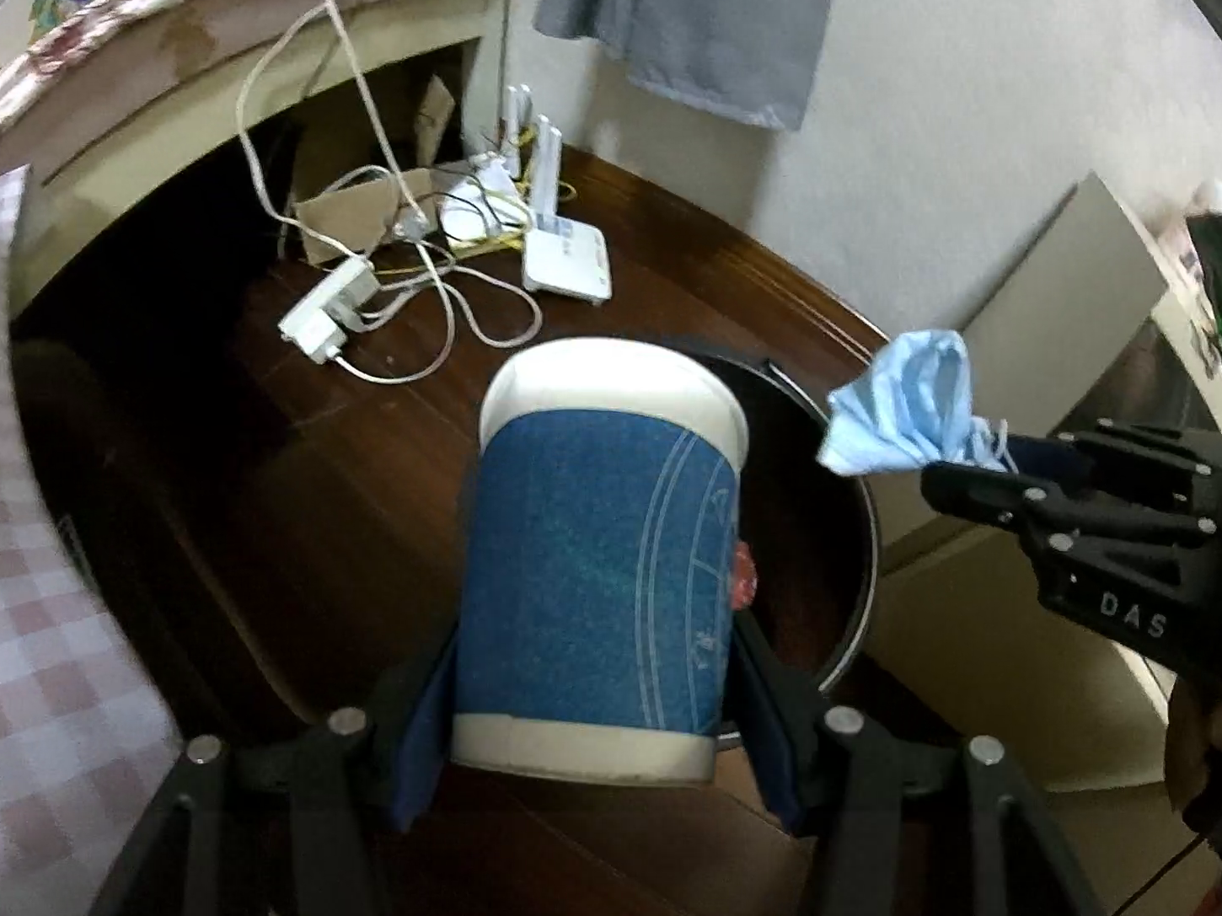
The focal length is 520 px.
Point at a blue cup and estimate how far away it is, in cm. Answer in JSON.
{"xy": [605, 513], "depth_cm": 9.1}
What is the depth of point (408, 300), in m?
0.601
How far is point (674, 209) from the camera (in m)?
0.661
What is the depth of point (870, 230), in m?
0.504
